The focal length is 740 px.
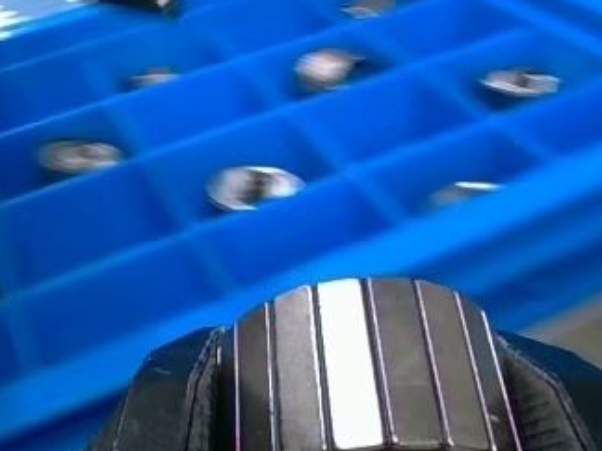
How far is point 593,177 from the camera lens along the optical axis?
19.3cm

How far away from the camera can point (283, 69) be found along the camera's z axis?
0.310 meters

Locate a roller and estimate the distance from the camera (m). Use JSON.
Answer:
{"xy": [365, 438], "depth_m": 0.072}

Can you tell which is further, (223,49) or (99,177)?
(223,49)

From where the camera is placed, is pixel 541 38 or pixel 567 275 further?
pixel 541 38

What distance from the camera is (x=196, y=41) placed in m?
0.342

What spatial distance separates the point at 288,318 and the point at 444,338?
0.059 feet

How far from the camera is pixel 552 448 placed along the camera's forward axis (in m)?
0.073

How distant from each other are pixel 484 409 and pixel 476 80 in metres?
0.234

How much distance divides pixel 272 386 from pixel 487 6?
267mm

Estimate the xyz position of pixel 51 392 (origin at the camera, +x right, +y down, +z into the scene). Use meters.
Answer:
(-0.052, 0.035, 0.148)

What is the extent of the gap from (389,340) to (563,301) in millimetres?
150

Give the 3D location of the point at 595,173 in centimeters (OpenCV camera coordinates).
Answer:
(7.6, -1.3, 19.4)

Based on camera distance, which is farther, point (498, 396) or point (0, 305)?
point (0, 305)

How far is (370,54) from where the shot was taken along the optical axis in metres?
0.313

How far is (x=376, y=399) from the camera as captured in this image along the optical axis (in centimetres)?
7.5

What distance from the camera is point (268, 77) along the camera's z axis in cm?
30.8

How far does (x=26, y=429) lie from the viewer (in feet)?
0.471
